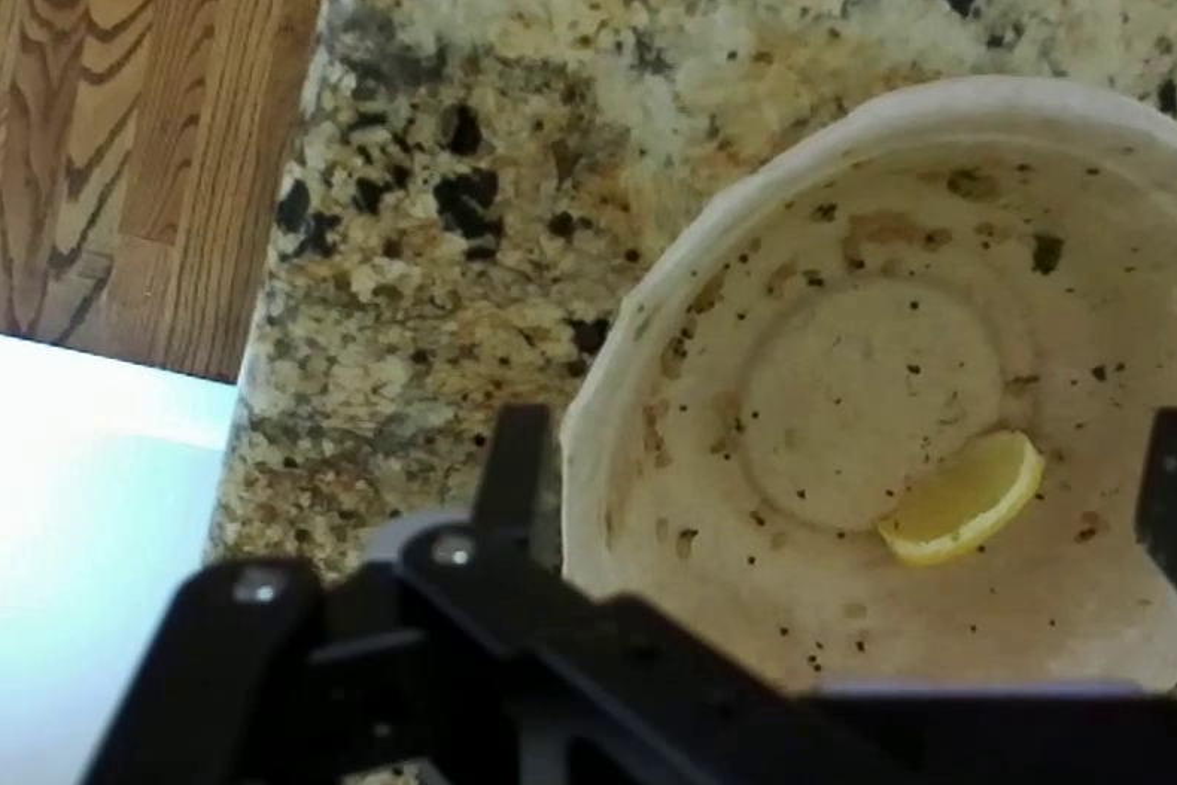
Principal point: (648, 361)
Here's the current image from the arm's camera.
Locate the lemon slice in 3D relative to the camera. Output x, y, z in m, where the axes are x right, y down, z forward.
(0.095, 0.044, 0.333)

